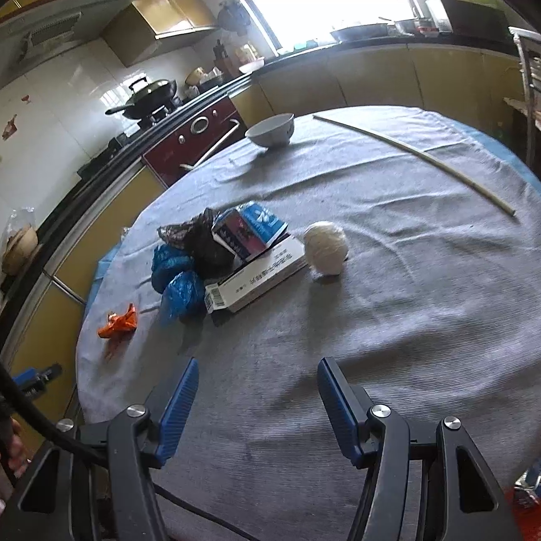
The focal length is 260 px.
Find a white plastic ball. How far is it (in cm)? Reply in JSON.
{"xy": [326, 249], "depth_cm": 21.8}
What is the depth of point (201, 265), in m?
0.31
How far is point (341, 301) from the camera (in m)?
0.22
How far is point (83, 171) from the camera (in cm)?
71.0
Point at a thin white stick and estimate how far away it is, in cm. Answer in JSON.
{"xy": [418, 152], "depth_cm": 28.6}
